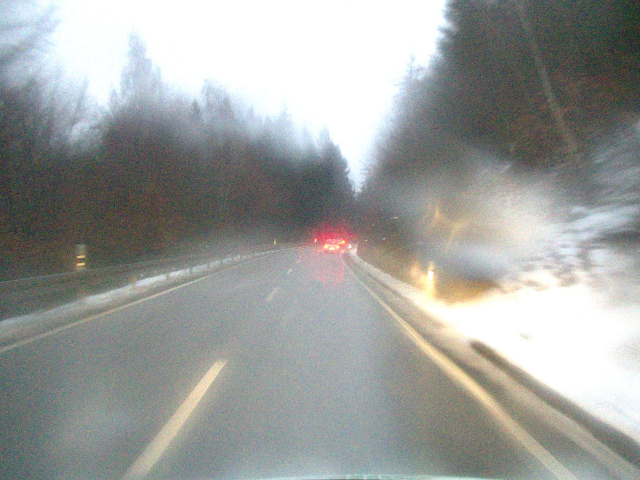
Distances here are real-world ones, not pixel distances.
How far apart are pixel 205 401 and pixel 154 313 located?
724cm

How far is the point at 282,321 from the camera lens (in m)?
12.0

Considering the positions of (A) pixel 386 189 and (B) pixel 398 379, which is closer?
(B) pixel 398 379

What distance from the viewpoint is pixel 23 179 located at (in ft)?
71.8

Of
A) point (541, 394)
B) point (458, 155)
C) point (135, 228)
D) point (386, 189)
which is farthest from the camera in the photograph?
point (386, 189)

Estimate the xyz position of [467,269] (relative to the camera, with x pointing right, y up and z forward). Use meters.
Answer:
(3.19, -0.60, 13.87)

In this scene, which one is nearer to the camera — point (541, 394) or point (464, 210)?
point (541, 394)

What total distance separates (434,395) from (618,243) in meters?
7.28

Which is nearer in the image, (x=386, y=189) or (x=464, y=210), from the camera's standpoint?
(x=464, y=210)

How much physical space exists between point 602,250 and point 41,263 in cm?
1678

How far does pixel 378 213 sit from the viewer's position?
140ft

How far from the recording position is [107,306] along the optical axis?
547 inches

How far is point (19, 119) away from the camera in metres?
22.3

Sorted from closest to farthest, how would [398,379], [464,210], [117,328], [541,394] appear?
[541,394]
[398,379]
[117,328]
[464,210]

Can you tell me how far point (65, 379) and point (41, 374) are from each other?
0.56 metres

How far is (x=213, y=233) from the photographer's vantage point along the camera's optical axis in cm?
5199

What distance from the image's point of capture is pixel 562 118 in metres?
18.1

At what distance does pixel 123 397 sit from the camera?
6.43 metres

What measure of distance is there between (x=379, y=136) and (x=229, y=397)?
52.0 metres

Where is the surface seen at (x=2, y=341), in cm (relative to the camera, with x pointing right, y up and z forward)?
(-445, -135, 926)

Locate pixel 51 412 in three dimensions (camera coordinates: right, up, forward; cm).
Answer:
(-238, -145, 583)

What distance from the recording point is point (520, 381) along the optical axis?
7.18m

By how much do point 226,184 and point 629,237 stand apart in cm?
4655
